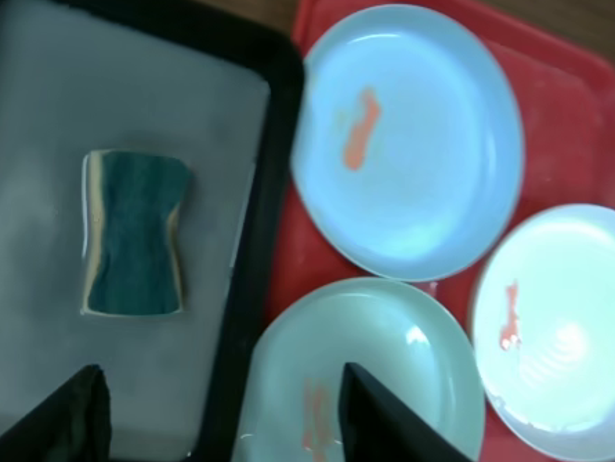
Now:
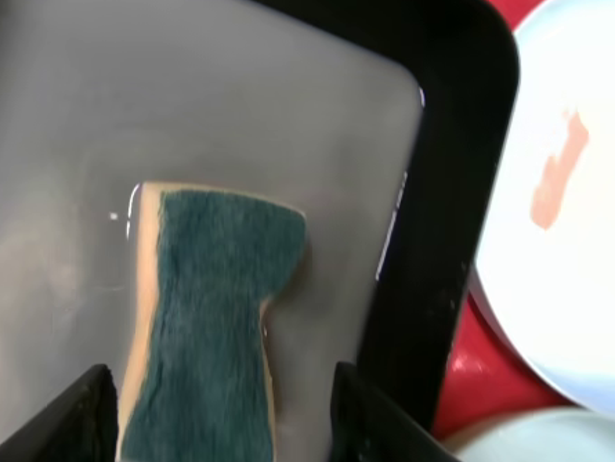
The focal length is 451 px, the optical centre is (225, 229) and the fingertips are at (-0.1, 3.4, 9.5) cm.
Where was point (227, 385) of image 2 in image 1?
[146, 262]
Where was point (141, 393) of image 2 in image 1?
[98, 271]
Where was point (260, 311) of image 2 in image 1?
[168, 219]
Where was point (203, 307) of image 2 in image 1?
[130, 219]
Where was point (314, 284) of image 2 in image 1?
[202, 200]
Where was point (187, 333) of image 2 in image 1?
[122, 235]
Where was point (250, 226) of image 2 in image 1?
[153, 170]
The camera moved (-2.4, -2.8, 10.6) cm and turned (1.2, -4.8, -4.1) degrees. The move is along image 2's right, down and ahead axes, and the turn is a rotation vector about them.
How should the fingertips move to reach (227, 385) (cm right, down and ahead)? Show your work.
In image 1: (146, 262)
Lens distortion: small
With the camera's turn undone = (146, 262) rotated by (-1.2, 4.8, 4.1) degrees = (182, 267)
Parallax in y = 267 - 385 = -118 px
Pixels from centre = 267 - 229 = 38 px
Depth = (focal length * move down - pixels from centre * move ahead) / parallax = (451 * (-2.8) - 38 * 10.6) / (-118) = (-1262.8 - 402.8) / (-118) = -1665.6 / (-118) = 14.1 cm
Right of the camera = (x - centre x) * depth / focal length = (227 - 225) * 14.1 / 451 = 0.1 cm
Down from the camera = (y - centre y) * depth / focal length = (385 - 229) * 14.1 / 451 = 4.9 cm
From the fingertips = (right, down, depth) - fingertips = (0.1, 4.9, 14.1) - (-0.1, 3.4, 9.5) = (0.2, 1.5, 4.6) cm
Between the fingers? no
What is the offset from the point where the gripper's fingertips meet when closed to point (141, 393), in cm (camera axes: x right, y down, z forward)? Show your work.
In image 1: (98, 271)
Lens distortion: small
With the camera's turn undone = (98, 271) rotated by (-1.2, 4.8, 4.1) degrees = (135, 272)
Parallax in y = 272 - 393 = -121 px
Pixels from centre = 272 - 229 = 43 px
Depth = (focal length * move down - pixels from centre * move ahead) / parallax = (451 * (-2.8) - 43 * 10.6) / (-121) = (-1262.8 - 455.8) / (-121) = -1718.6 / (-121) = 14.2 cm
Right of the camera = (x - centre x) * depth / focal length = (141 - 225) * 14.2 / 451 = -2.6 cm
Down from the camera = (y - centre y) * depth / focal length = (393 - 229) * 14.2 / 451 = 5.2 cm
From the fingertips = (right, down, depth) - fingertips = (-2.6, 5.2, 14.2) - (-0.1, 3.4, 9.5) = (-2.5, 1.8, 4.7) cm
Between the fingers? no
